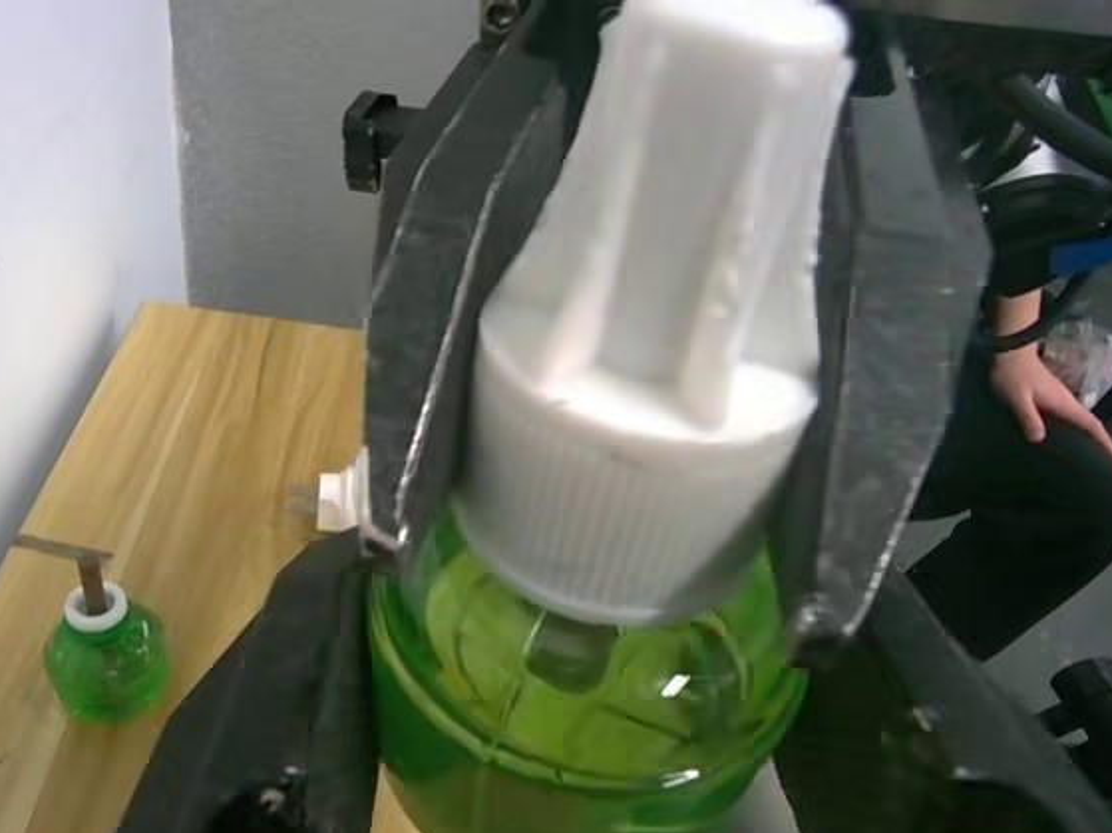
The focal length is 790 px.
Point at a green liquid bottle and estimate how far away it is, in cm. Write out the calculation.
Position in the image: (577, 734)
Edge pixels: (375, 695), (780, 738)
Span in the image = sqrt((780 - 375)^2 + (738 - 695)^2) = 407 px
Actual span ≈ 3.6 cm
Distance from the camera = focal length * actual span / span in the image = 790 * 3.6 / 407 = 7.0 cm
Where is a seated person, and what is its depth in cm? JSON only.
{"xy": [1037, 396], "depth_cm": 90.5}
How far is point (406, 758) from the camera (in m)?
0.073
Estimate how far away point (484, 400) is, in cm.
5.9
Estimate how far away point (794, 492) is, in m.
0.061
